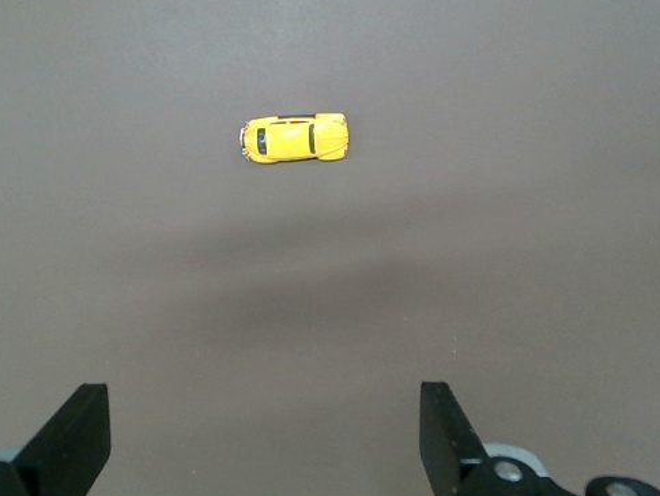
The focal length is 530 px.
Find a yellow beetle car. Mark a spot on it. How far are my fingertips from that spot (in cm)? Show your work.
Where the fingertips would meet: pixel (266, 390), depth ≈ 16.4 cm
Yellow beetle car: pixel (282, 138), depth ≈ 52.2 cm
Forward = object depth − fingertip depth = 52.2 − 16.4 = 35.8 cm
Right of the fingertips ≈ -0.7 cm
Down from the fingertips ≈ -11.4 cm
Distance = √(forward² + right² + down²) = √(35.8² + (-0.7)² + (-11.4)²) = 37.6 cm
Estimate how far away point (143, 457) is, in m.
0.614
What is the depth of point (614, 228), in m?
0.570
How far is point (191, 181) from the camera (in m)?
0.560
